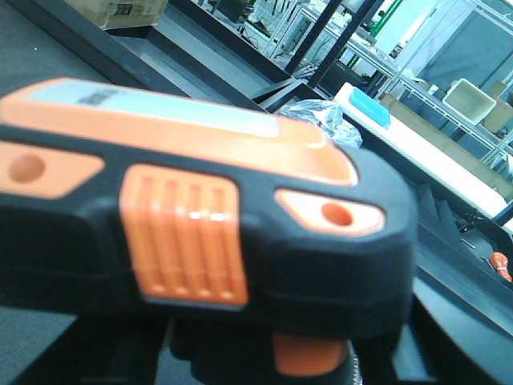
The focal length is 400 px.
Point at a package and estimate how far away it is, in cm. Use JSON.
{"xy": [325, 114], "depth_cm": 150.8}
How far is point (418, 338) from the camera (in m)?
0.086
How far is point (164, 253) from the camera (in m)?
0.063
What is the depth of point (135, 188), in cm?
6.2
